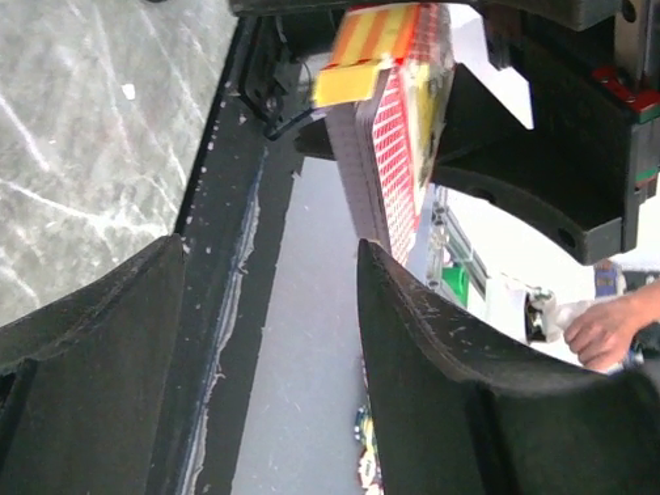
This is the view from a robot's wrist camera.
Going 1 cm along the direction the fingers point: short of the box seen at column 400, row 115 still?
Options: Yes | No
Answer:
Yes
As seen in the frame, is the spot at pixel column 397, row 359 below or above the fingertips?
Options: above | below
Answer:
below
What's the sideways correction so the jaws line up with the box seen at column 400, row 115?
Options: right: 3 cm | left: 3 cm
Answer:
right: 3 cm
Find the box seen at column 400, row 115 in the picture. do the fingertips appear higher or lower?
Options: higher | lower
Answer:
lower
